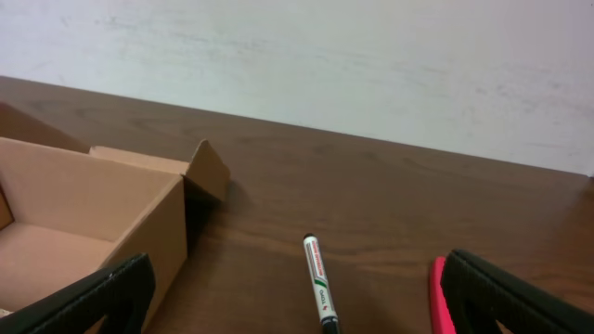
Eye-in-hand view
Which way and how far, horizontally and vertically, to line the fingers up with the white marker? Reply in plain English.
Slide 29 mm to the right and 151 mm down.
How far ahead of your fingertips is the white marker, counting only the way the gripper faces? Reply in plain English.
Around 104 mm forward.
